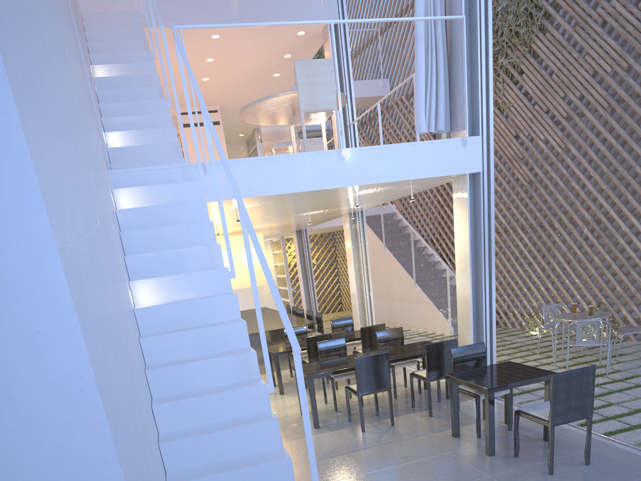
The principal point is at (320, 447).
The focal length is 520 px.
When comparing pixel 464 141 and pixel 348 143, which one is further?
pixel 348 143

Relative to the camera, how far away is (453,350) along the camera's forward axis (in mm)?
2584

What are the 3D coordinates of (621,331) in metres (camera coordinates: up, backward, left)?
(0.77, -3.44, -2.01)

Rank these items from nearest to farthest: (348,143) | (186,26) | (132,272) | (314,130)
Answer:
1. (132,272)
2. (186,26)
3. (348,143)
4. (314,130)

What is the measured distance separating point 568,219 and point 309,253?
9.58 ft

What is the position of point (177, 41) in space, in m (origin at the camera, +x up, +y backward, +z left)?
(1.58, -2.00, 0.56)

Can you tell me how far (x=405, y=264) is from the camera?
5.83 meters

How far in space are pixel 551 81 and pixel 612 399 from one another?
2.92 metres

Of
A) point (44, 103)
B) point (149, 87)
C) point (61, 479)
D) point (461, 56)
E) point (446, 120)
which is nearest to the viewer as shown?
point (61, 479)

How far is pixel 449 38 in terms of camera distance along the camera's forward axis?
8.39ft

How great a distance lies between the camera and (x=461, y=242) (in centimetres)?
285

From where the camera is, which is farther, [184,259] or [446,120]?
[446,120]

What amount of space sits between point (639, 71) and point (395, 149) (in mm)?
2262

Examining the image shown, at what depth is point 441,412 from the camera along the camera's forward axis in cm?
297

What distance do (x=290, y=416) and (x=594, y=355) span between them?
2253mm

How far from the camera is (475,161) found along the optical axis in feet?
8.71

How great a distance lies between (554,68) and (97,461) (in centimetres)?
491

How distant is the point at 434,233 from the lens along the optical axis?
5985mm

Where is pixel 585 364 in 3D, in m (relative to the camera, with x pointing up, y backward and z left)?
(0.57, -3.53, -1.82)

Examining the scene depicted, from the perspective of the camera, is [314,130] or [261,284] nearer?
[261,284]

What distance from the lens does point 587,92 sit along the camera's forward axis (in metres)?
3.82

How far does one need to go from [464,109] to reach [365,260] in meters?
2.00

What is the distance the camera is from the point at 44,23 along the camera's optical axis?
107 centimetres
